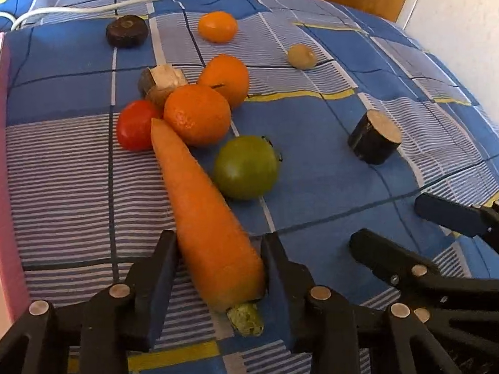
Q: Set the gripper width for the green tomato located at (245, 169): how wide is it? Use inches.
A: Approximately 1.2 in.
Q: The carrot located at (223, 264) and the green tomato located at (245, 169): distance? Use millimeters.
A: About 46 mm apart.
